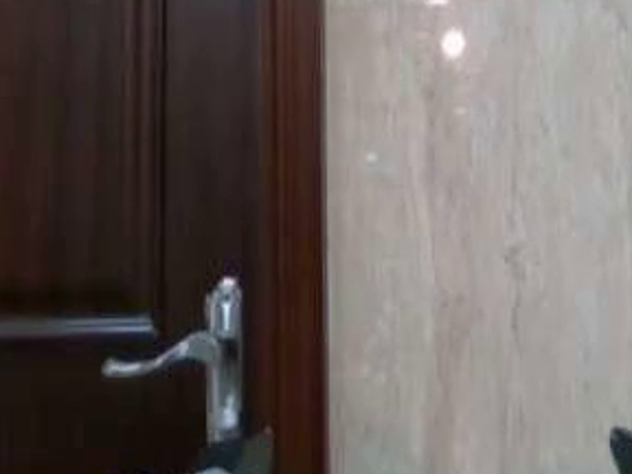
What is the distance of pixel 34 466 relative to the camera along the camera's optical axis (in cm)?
75.6

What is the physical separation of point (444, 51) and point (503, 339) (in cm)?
18.4

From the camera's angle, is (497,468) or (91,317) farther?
(91,317)

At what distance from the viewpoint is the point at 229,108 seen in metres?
0.722

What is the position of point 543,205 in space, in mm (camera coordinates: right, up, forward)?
(184, 20, 556)

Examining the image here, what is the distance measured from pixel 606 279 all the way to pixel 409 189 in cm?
16.8

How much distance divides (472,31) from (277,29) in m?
0.162

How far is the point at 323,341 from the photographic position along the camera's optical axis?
575 millimetres

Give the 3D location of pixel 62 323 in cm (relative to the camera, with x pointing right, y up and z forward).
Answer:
(-25.1, -6.4, 75.4)

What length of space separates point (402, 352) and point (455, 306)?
5.1 cm

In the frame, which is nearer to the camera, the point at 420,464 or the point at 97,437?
the point at 420,464

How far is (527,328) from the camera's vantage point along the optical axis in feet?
1.823

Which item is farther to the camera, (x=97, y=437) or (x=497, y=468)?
(x=97, y=437)

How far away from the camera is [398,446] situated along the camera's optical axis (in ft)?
1.890

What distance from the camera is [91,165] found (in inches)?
29.76

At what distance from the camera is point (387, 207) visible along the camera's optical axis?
0.585 meters

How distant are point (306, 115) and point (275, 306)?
0.118 meters

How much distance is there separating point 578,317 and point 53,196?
527 mm

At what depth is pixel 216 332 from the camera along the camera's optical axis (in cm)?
70.1

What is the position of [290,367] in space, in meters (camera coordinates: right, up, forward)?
(-0.018, -0.077, 0.575)

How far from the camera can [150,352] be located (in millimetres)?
731
